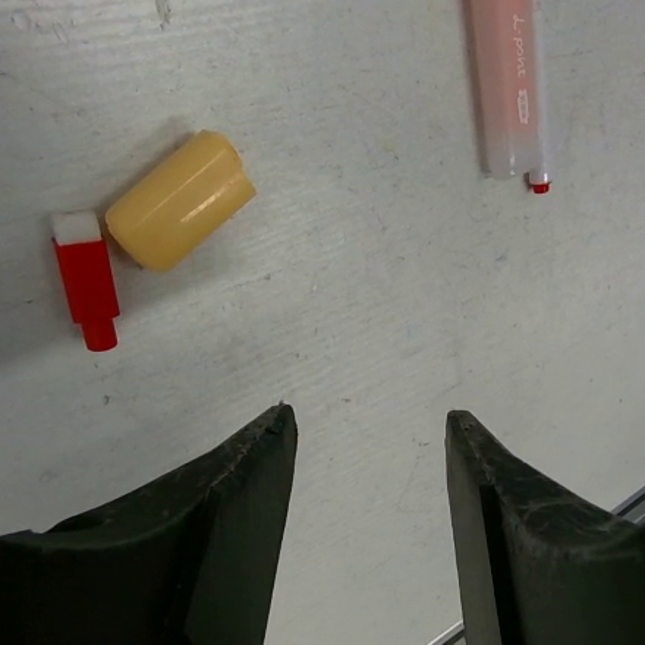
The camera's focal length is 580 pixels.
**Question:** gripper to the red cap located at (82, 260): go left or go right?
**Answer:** left

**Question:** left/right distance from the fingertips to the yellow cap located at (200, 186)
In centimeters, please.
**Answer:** Roughly 4.9cm to the left for the yellow cap located at (200, 186).

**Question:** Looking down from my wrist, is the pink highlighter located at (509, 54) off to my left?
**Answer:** no

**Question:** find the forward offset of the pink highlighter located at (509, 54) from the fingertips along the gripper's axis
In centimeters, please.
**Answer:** Around 13.6cm to go.

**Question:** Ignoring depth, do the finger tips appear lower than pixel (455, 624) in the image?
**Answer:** No.

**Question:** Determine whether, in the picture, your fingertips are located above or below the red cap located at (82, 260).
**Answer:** The fingertips appear below the red cap located at (82, 260) in the picture.

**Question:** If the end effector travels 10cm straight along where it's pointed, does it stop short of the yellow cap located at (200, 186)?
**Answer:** no

